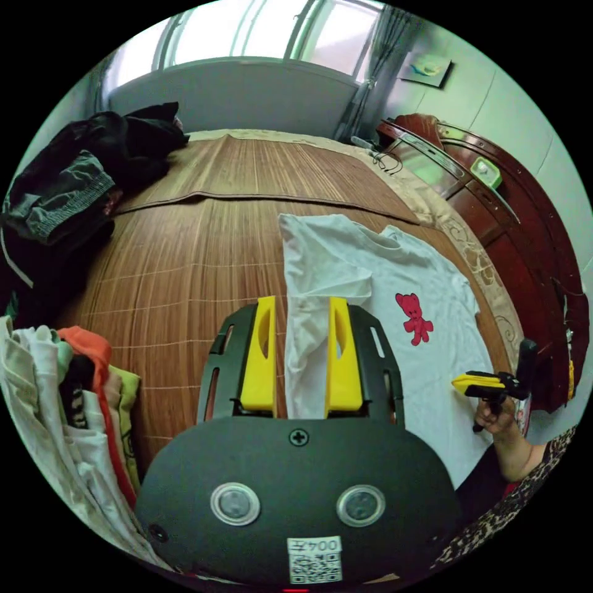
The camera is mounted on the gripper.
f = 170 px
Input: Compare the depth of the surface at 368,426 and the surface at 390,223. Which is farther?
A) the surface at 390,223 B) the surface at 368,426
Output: A
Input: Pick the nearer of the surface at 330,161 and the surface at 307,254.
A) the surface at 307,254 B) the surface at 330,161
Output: A
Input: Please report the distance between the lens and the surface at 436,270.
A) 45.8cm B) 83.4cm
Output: A
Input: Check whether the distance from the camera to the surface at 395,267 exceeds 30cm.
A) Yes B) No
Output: A
